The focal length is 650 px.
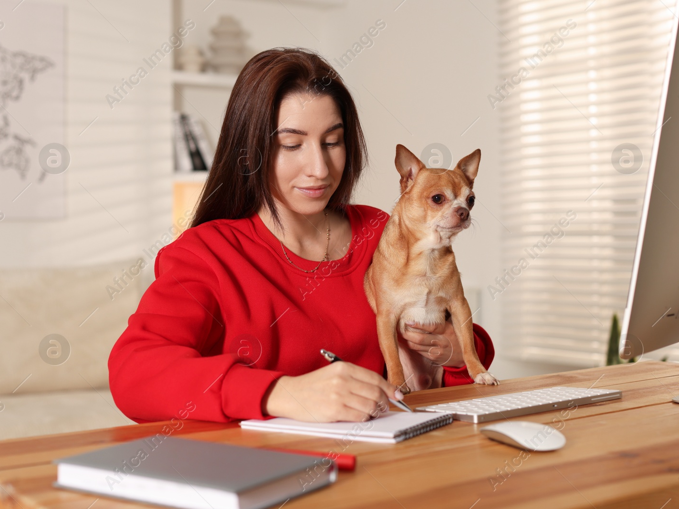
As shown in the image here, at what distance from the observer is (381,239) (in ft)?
5.26

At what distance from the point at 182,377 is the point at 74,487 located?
37cm

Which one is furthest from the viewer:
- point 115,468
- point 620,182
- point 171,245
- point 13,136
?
point 13,136

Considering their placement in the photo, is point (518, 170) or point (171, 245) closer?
point (171, 245)

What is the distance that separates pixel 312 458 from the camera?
703 millimetres

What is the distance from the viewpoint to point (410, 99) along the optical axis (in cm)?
388

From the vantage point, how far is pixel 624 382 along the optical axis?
1.40m

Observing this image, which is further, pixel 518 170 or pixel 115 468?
pixel 518 170

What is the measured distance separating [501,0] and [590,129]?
0.88 m

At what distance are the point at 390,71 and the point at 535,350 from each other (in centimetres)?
190

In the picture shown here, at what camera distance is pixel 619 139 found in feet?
9.56

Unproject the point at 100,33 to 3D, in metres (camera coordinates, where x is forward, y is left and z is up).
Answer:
(3.65, 1.34, 1.24)

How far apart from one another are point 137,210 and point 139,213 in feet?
0.06

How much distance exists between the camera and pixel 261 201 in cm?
160

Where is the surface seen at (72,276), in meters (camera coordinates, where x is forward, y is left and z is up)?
(3.27, 1.34, -0.11)

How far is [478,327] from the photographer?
66.6 inches

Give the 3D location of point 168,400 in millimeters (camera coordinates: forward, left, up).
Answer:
(1066, 280, -240)

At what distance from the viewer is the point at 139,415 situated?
3.75ft

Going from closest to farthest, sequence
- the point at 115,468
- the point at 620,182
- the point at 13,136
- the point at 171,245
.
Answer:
the point at 115,468
the point at 171,245
the point at 620,182
the point at 13,136

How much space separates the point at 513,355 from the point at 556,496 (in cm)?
281

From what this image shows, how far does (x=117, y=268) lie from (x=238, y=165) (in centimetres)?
210

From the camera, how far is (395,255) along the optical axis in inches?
59.1

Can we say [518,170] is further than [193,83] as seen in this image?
No
